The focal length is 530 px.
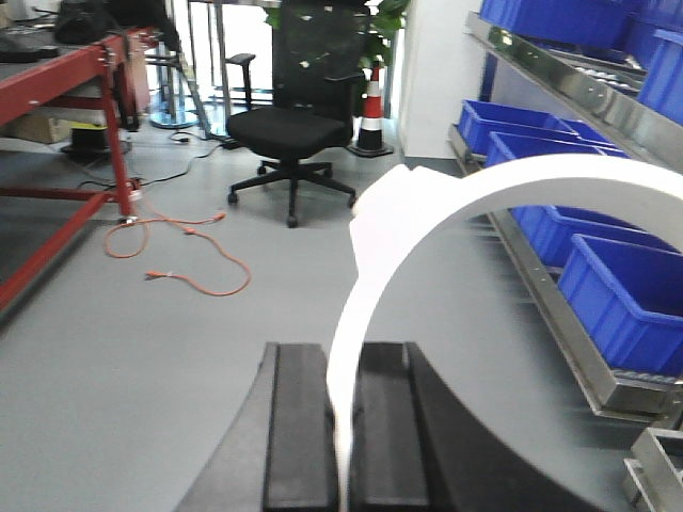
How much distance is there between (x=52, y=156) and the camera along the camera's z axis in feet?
9.887

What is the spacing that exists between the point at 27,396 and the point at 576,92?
171.6 cm

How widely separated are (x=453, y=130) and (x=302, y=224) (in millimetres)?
909

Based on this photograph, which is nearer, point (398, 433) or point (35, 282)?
point (398, 433)

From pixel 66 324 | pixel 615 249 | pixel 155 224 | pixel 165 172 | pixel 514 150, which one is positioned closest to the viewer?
pixel 615 249

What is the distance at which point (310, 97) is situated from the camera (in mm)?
2705

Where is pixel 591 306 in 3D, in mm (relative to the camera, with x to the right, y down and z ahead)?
(606, 168, 1293)

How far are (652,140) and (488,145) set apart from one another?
1.323 meters

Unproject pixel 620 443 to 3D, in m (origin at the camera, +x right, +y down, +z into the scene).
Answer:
(0.771, 0.570, 1.476)

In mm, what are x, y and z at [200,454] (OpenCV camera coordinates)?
(-364, 563, 1379)

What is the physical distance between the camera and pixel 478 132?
232.2cm

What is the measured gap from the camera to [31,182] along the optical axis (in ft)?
8.854

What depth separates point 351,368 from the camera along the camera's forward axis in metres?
0.116

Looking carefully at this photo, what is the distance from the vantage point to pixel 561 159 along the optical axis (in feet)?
0.403

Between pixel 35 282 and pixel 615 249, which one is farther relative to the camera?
pixel 35 282

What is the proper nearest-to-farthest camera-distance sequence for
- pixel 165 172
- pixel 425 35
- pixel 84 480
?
1. pixel 84 480
2. pixel 425 35
3. pixel 165 172

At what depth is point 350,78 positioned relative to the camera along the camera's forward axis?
90.81 inches

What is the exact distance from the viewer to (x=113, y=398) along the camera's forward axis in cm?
153.3

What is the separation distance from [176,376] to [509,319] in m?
1.156

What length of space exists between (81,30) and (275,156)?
2.845 feet

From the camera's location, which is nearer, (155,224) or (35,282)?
(35,282)

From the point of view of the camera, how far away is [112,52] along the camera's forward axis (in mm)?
2102

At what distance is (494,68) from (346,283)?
1352 mm
